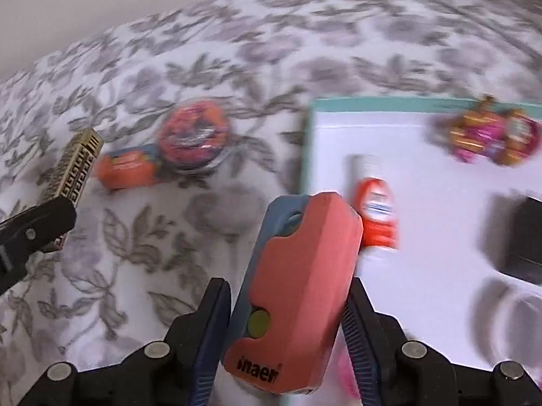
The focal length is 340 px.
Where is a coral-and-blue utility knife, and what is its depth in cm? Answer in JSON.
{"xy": [296, 293], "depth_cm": 10.0}
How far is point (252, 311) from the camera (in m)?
0.103
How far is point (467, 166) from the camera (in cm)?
23.9
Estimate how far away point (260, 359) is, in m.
0.094
